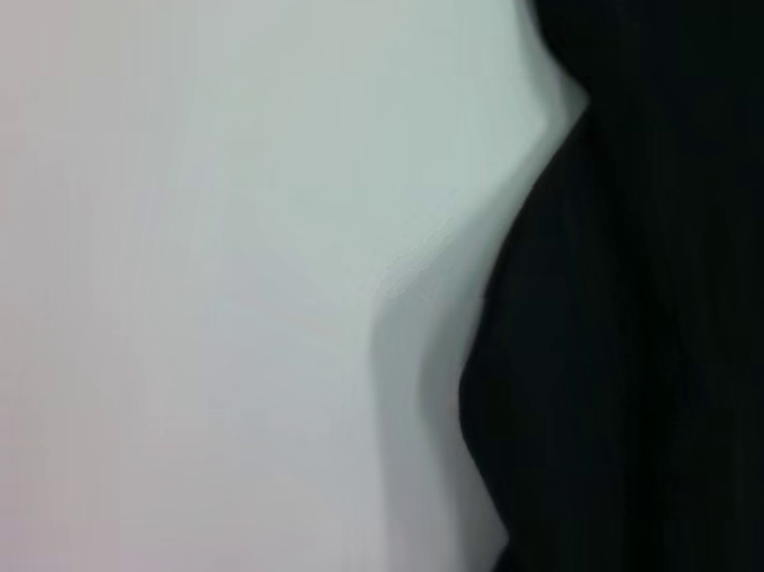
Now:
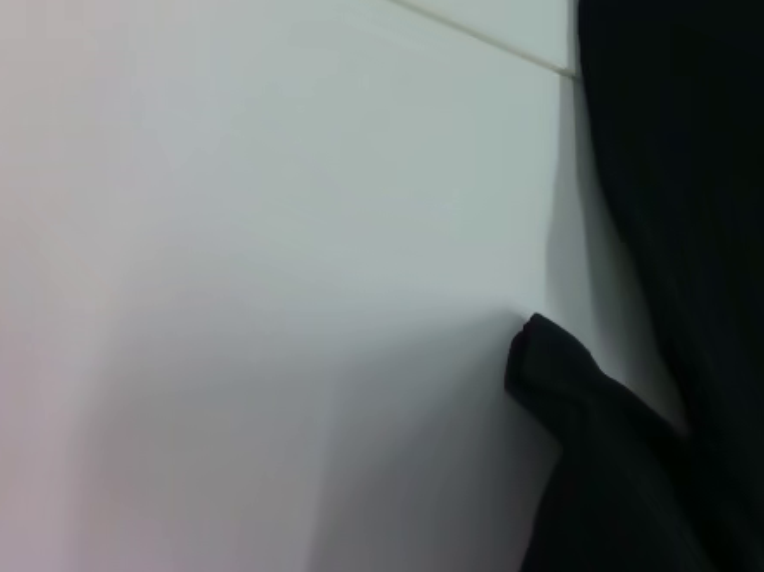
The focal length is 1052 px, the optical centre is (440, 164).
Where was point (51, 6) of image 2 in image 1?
out of view
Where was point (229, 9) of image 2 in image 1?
out of view
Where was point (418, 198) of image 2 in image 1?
out of view
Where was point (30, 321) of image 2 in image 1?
out of view
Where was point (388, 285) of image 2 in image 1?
out of view
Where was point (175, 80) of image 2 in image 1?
out of view
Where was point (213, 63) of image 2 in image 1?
out of view
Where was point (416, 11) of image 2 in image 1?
out of view
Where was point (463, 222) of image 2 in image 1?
out of view
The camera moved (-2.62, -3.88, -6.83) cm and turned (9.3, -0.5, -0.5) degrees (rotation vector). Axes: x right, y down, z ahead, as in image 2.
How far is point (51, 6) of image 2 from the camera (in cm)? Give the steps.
Match in image 1: out of view, so can't triangulate
Depth by eye: about 28.8 cm
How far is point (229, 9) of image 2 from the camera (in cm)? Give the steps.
Match in image 1: out of view, so can't triangulate
Depth by eye: about 31.7 cm
